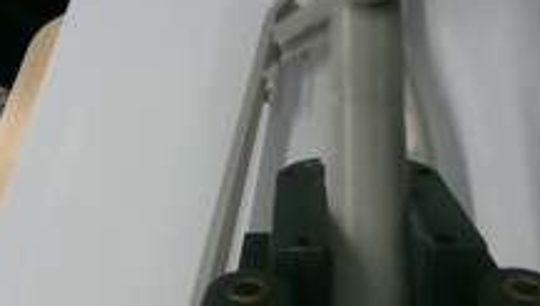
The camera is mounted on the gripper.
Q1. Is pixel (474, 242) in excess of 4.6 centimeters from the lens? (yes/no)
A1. Yes.

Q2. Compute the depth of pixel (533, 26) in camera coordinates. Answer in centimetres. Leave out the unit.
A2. 22.3

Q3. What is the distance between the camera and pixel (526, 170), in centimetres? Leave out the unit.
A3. 19.5

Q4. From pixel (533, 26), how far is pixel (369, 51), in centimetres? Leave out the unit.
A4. 16.1

